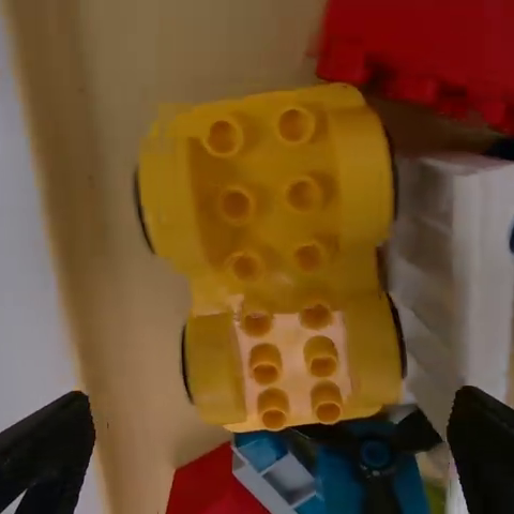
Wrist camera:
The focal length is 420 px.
Query: Please report the left/right offset of the white brick at (x=471, y=257) from the gripper. (Unit: cm) Answer in JSON. Positive means left.
Result: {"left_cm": -4.5}
Query: Where is the red brick at (x=455, y=55) left-right relative to the gripper fingers, and how far, in cm? Answer in JSON. Positive means left.
Result: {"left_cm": -3.9}
Query: In the tool frame, what's the up-or-down component of the offset to the white brick at (x=471, y=257) from the tool axis, in cm? Answer in JSON. Count up as positive.
Result: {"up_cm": 3.2}
Query: Range to the white brick at (x=471, y=257), in cm? Answer in JSON.
Result: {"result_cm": 9.4}
Query: In the gripper's frame of reference, is the red brick at (x=455, y=55) up or down from the jaws' axis, and how much, in cm? Answer in JSON. Positive means up.
Result: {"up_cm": 7.3}
